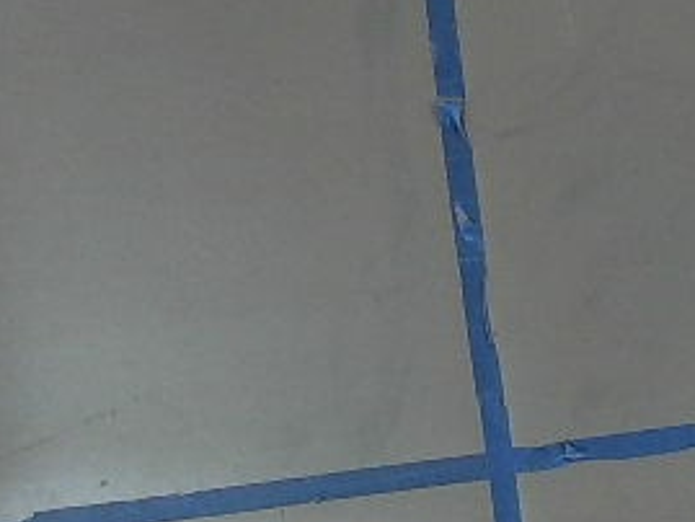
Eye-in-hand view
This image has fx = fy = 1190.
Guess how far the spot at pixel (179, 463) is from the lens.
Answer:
446 mm
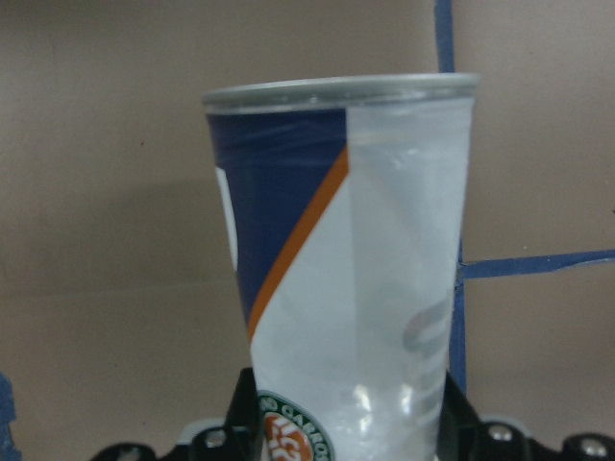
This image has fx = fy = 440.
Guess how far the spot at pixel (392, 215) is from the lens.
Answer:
134 mm
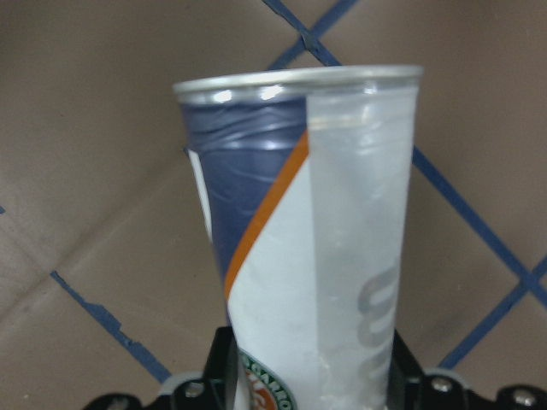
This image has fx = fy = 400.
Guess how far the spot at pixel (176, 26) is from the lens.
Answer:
276 mm
